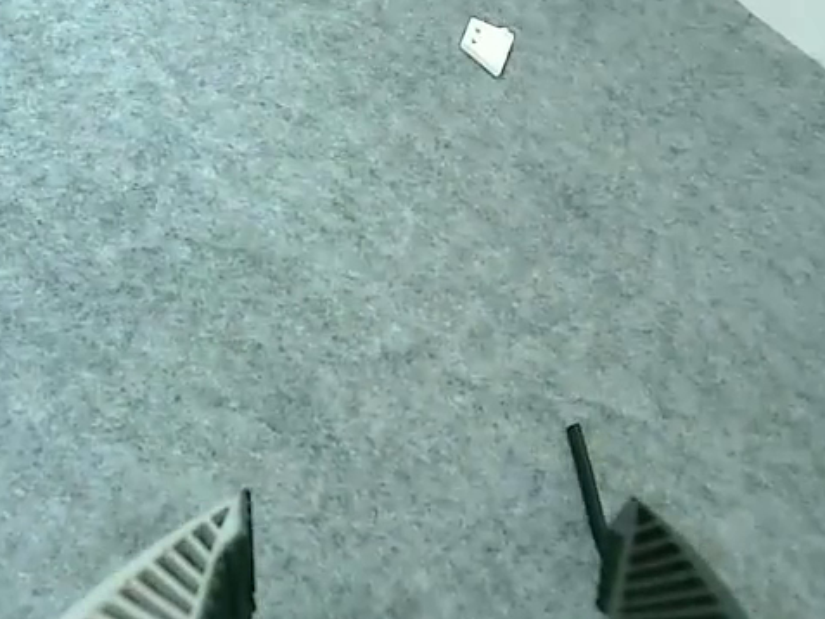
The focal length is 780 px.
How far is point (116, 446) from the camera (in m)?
0.168
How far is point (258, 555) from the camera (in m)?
0.167
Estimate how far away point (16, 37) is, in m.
0.201
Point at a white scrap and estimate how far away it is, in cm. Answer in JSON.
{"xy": [486, 45], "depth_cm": 24.2}
